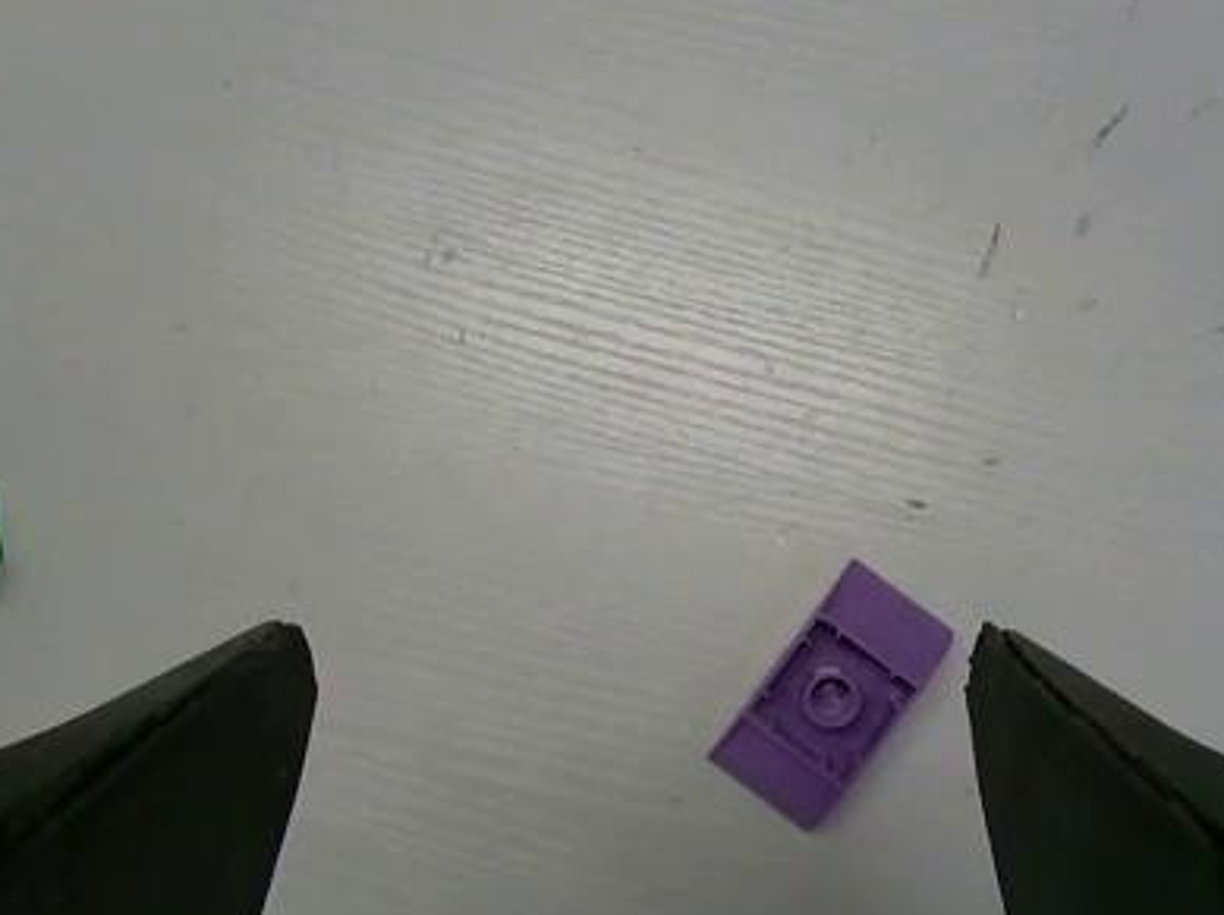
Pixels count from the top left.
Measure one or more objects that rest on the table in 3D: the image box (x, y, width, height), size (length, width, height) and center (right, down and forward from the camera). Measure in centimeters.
1. purple toy brick: [711, 560, 242, 270]; [6.1, 3.1, 2.0]; [5.4, 5.9, 30.1] cm

